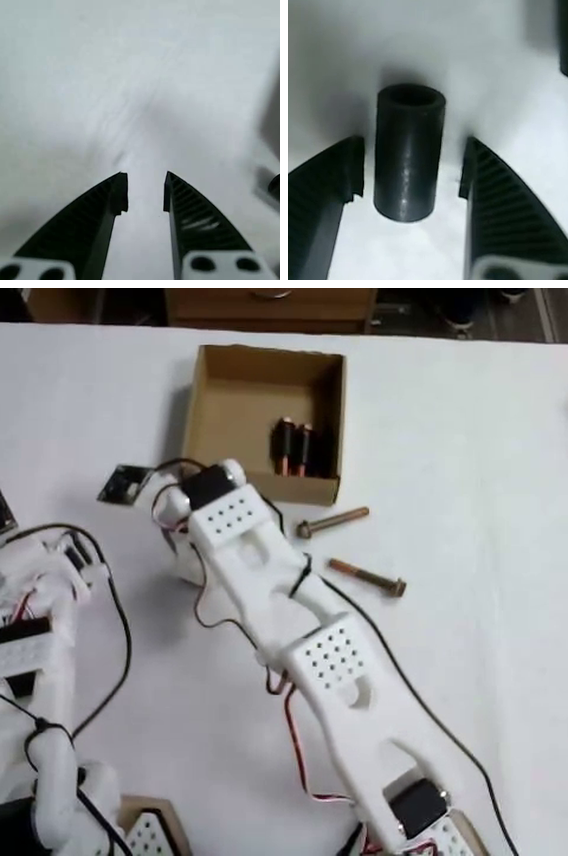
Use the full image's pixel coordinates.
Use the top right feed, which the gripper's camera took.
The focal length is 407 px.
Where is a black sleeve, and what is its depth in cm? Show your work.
Location: (408, 152)
Endpoints: (405, 222), (412, 84)
Span in pixels = √((412 − 405)² + (222 − 84)²) = 138 px
Physical span ≈ 4.6 cm
Distance from the camera = focal length × physical span ÷ span in pixels = 407 × 4.6 ÷ 138 = 13.6 cm
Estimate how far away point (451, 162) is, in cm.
15.4
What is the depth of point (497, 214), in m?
0.098
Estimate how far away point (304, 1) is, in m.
0.132
